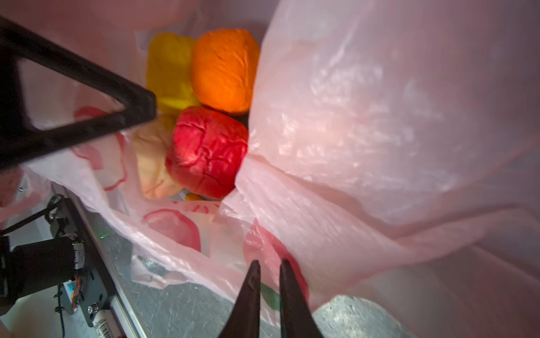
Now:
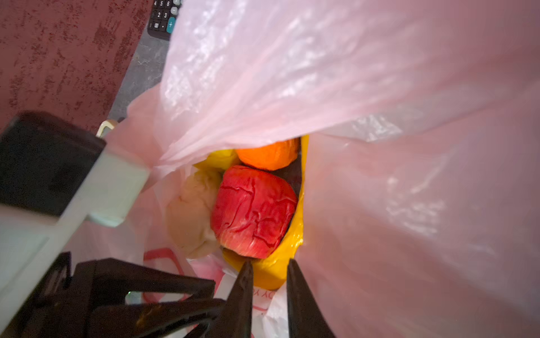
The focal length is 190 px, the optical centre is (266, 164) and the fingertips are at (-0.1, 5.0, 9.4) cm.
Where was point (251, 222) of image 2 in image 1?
[201, 158]
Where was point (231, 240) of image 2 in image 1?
[181, 175]
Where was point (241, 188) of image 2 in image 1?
[193, 124]
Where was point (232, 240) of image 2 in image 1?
[182, 175]
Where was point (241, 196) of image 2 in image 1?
[193, 132]
